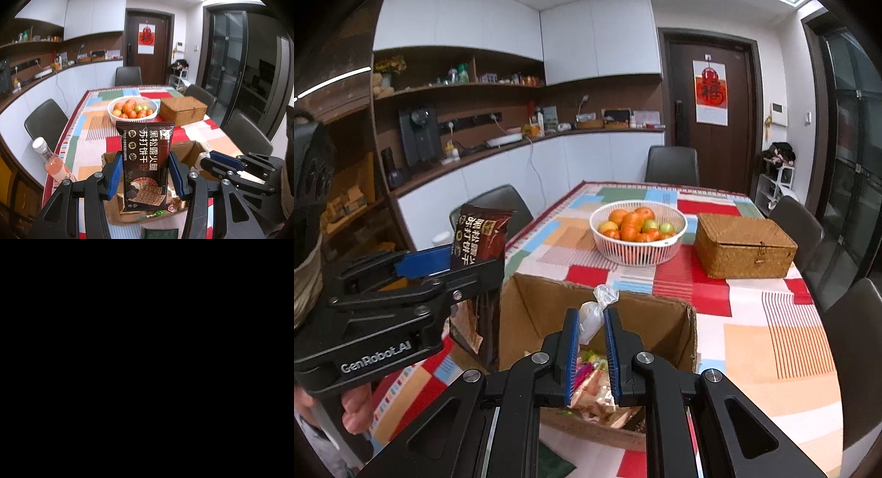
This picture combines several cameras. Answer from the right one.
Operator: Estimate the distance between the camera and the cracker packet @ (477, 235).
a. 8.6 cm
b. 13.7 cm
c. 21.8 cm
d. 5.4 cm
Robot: b
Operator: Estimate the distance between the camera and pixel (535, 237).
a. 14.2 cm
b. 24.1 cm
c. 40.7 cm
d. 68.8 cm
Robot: d
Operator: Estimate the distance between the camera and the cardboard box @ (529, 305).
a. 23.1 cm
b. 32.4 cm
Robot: b
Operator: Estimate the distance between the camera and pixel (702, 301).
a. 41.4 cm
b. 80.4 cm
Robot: a
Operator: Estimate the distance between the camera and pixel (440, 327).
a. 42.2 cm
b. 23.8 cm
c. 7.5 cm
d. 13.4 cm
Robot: c
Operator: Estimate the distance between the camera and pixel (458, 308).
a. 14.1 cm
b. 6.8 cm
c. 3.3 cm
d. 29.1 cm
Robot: a
